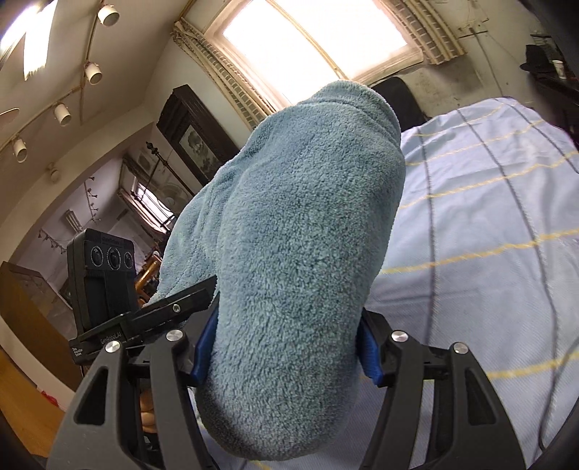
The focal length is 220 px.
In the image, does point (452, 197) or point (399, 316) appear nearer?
point (399, 316)

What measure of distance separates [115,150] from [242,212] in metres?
2.58

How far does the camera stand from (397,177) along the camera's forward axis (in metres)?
0.11

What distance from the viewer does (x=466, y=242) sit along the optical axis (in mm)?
229

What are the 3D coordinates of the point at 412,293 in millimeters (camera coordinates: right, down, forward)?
(154, 69, 236)

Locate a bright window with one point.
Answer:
[311,36]

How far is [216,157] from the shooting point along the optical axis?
1.80 m

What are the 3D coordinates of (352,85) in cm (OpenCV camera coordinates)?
(5.5, -12.7, 14.8)

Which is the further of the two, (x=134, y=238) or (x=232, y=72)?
(x=134, y=238)

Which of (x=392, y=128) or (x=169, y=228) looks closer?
(x=392, y=128)

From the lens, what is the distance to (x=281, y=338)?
0.07m

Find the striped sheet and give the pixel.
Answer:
(489, 224)

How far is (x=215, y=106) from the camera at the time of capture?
1597mm

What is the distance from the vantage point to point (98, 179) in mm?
2388

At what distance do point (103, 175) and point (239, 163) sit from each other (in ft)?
11.98

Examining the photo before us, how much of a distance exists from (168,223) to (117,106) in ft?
7.40

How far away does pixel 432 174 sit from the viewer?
0.38 meters

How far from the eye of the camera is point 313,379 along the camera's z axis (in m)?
0.07

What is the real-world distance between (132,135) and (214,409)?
8.762 ft
